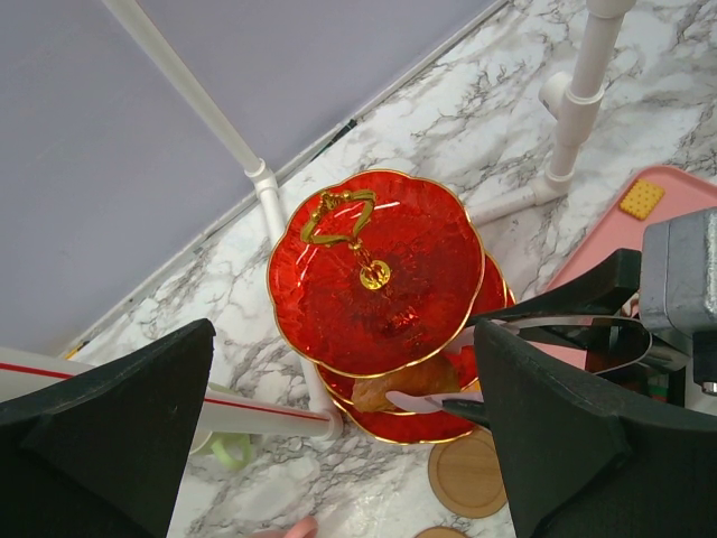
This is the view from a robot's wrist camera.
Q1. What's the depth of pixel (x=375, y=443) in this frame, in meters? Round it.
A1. 0.51

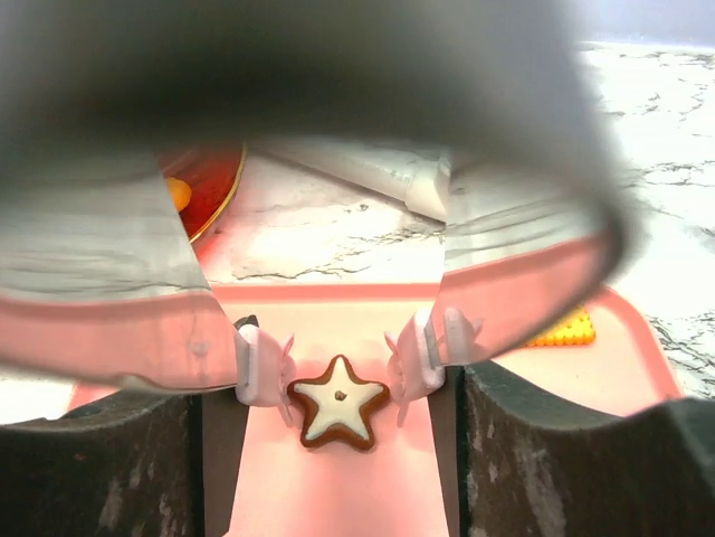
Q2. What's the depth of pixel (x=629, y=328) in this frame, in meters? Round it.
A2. 0.25

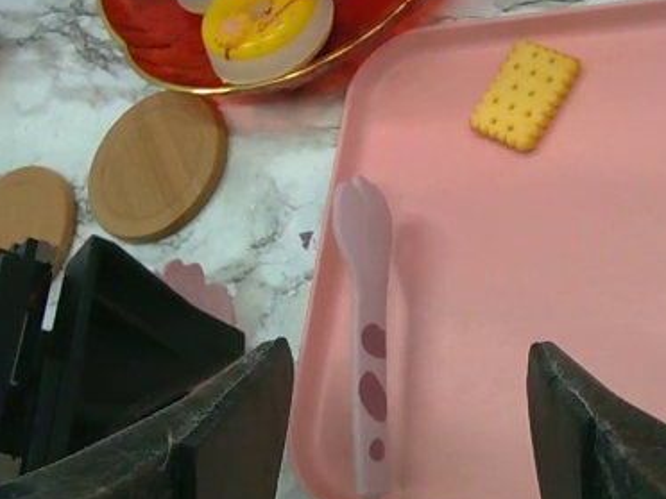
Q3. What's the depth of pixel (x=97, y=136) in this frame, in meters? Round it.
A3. 0.44

